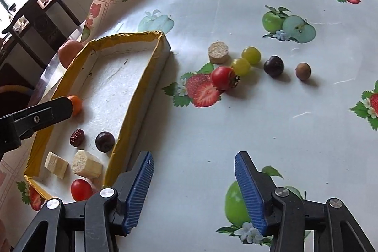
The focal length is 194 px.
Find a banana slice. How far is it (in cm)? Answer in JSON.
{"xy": [218, 51], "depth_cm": 26.5}
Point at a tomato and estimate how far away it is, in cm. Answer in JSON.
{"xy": [222, 78], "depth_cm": 22.9}
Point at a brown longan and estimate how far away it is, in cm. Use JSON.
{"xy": [303, 70], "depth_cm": 20.7}
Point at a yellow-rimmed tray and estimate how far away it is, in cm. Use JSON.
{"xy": [138, 90], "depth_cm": 23.2}
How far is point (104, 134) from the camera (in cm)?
23.3
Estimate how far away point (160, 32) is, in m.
0.289
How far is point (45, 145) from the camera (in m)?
0.262
